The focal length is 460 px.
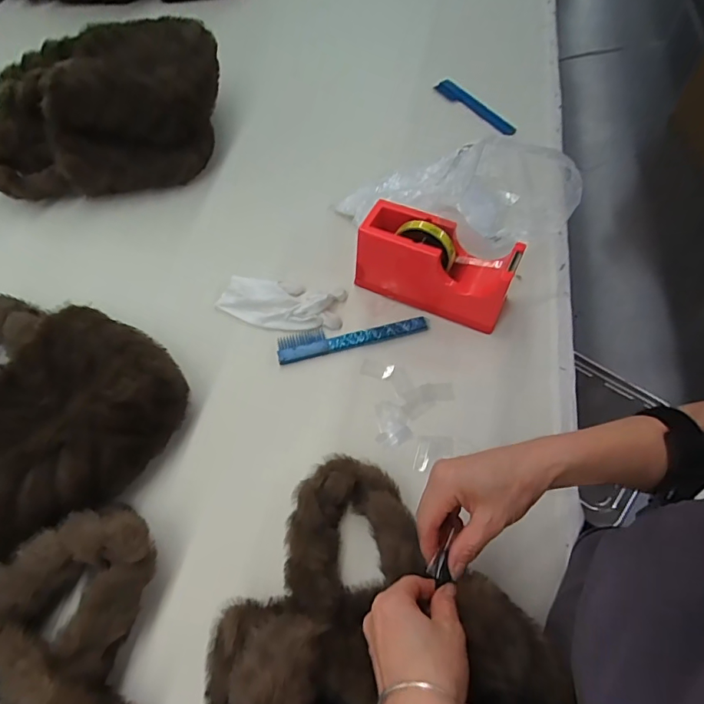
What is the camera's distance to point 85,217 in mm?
761

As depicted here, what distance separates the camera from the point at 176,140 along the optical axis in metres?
0.712

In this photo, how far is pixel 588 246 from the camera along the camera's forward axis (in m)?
1.845

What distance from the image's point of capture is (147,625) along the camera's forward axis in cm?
44.5

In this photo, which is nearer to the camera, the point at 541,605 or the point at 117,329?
the point at 541,605

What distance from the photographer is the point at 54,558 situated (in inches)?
16.35

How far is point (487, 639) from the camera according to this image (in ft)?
1.025

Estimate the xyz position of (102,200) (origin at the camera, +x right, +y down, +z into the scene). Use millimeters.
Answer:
(-417, -249, 761)

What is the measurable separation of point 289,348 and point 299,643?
0.356 m

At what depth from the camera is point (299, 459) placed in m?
0.544

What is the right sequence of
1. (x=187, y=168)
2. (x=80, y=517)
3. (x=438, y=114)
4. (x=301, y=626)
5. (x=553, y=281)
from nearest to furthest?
1. (x=301, y=626)
2. (x=80, y=517)
3. (x=553, y=281)
4. (x=187, y=168)
5. (x=438, y=114)

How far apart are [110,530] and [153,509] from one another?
0.308 feet

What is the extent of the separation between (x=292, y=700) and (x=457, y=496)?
7.01 inches

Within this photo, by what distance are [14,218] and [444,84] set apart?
0.790 metres

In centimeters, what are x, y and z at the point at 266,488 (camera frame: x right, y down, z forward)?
(-10.3, 16.6, 53.9)

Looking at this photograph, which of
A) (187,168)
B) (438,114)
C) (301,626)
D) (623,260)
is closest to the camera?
(301,626)

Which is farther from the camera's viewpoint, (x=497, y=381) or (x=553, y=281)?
(x=553, y=281)

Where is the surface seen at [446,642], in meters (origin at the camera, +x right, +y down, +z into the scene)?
(0.060, 0.186, 0.284)

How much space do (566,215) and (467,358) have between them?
259 millimetres

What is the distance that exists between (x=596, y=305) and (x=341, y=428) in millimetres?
1523

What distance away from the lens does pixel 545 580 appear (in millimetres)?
467

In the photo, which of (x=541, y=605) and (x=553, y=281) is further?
(x=553, y=281)

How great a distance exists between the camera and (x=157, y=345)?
55.7cm
